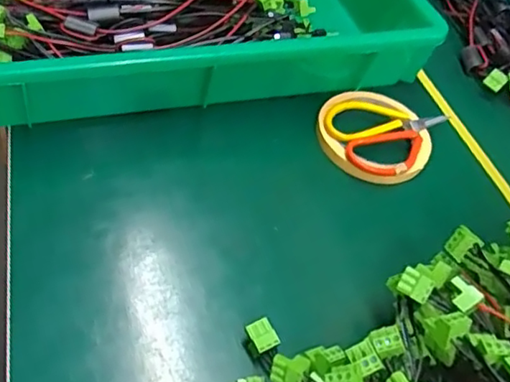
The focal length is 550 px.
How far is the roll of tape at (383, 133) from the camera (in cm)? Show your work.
Edge pixels: (317, 137), (431, 137)
Real size ≈ 9.9 cm
Apparent size = 431 - 317 = 114 px
Depth = focal length · real size / apparent size = 550 · 9.9 / 114 = 47.8 cm
